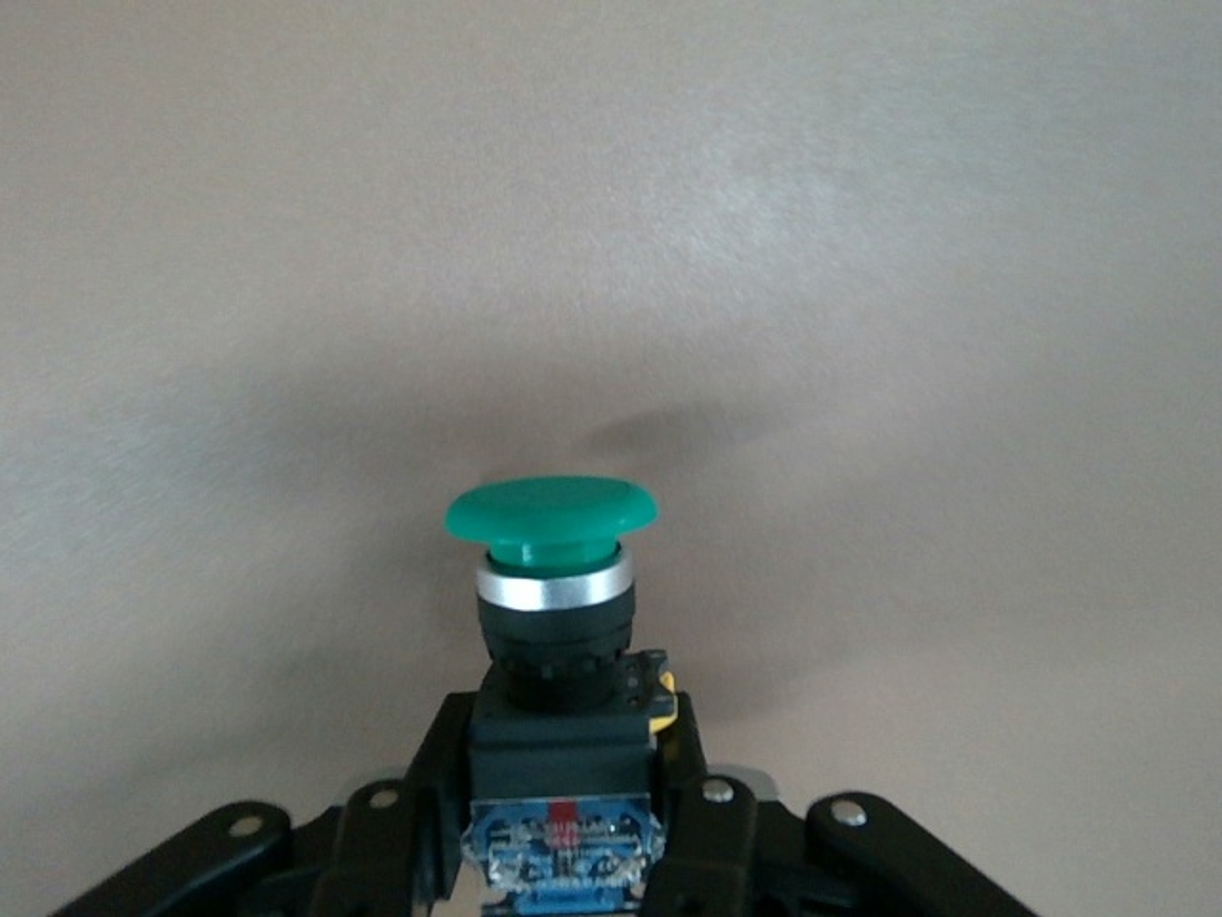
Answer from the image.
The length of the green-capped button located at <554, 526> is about 3.7 cm.
